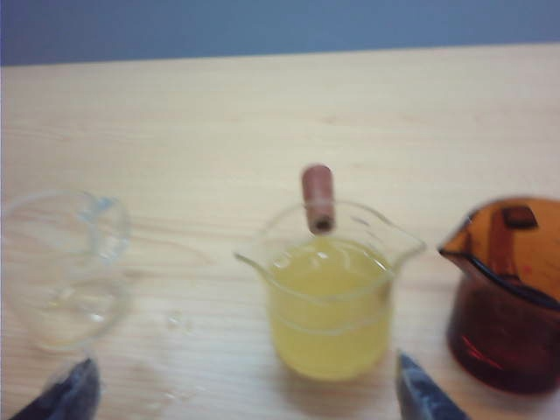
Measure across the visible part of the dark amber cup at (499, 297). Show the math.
Real size ~ 7.8 cm
Edge pixels: (499, 199), (499, 389)
Size in pixels = 389 - 199 = 190 px
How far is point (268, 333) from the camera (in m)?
0.194
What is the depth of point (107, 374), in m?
0.185
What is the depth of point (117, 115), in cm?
42.8
